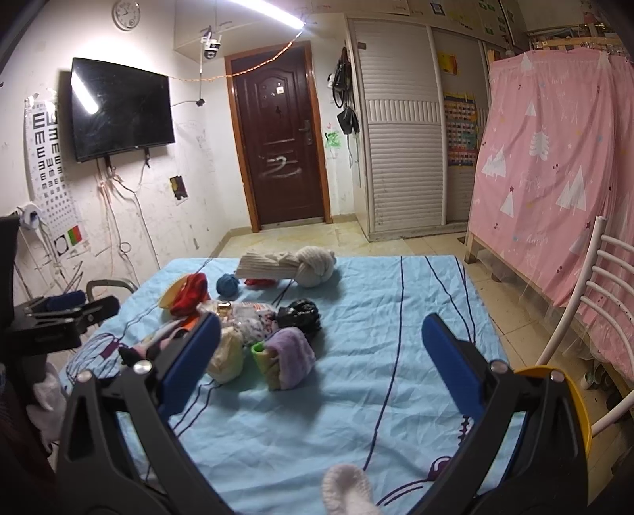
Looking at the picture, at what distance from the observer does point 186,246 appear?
1761 mm

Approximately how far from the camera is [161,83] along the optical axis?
1.150 meters

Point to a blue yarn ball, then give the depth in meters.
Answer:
(228,285), 0.351 meters

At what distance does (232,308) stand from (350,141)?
2.167m

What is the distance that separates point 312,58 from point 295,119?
710 millimetres

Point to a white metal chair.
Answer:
[595, 285]

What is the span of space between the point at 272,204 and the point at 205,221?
80.7 cm

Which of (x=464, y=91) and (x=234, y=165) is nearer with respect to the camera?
(x=464, y=91)

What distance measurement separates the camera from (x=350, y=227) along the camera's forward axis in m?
2.546

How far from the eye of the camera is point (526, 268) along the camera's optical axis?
987 millimetres

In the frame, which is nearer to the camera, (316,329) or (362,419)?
(362,419)

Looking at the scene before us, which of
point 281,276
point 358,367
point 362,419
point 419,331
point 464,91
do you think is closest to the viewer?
point 362,419

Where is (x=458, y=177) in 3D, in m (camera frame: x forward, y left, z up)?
(1.937, -1.337, 0.746)

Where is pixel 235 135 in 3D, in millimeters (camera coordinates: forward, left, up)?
(2246, 869, 1273)

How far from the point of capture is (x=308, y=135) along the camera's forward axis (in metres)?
2.337

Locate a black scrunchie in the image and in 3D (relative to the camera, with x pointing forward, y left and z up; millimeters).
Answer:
(301, 312), at (257, 17, -59)

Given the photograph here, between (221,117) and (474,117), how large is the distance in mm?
2555

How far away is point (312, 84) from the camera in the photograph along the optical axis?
2.030 meters

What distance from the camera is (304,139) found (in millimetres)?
2359

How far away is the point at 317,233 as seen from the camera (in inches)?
98.51
